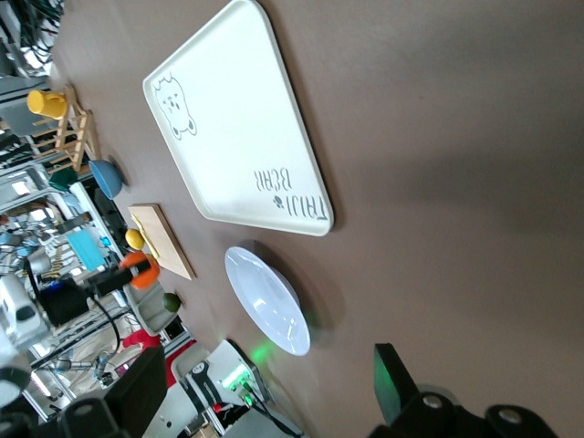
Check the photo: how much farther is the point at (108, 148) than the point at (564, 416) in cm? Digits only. 77.8
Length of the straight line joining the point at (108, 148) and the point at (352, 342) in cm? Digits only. 95.4
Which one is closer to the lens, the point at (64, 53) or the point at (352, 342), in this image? point at (352, 342)
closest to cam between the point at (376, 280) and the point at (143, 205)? point at (376, 280)
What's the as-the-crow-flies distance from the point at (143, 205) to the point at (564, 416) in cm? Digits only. 101.4
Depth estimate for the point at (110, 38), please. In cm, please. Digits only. 64.9
